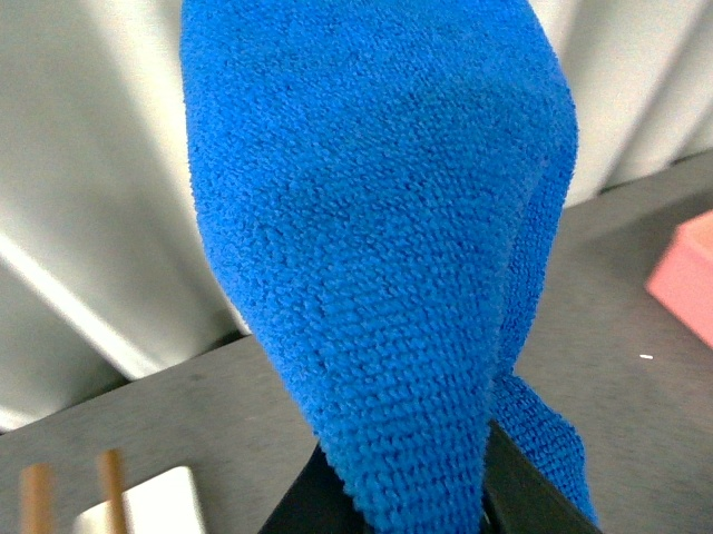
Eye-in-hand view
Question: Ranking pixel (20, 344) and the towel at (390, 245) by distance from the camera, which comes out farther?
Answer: Probably pixel (20, 344).

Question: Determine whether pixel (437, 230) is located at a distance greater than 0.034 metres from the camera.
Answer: Yep

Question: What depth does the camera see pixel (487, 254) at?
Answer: Approximately 0.074 metres.

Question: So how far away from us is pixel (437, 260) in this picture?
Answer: Estimated at 0.071 metres.

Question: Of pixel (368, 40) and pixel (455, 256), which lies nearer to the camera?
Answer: Going with pixel (455, 256).

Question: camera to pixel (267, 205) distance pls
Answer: It's roughly 0.076 metres from the lens.

